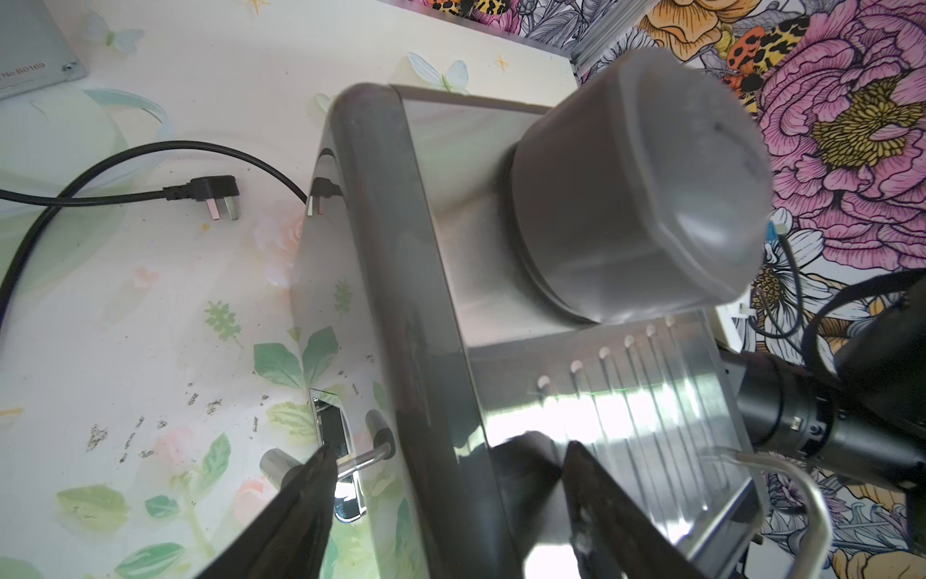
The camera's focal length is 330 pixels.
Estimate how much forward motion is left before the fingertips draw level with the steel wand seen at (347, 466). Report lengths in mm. about 23 millimetres
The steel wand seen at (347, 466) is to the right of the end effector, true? no
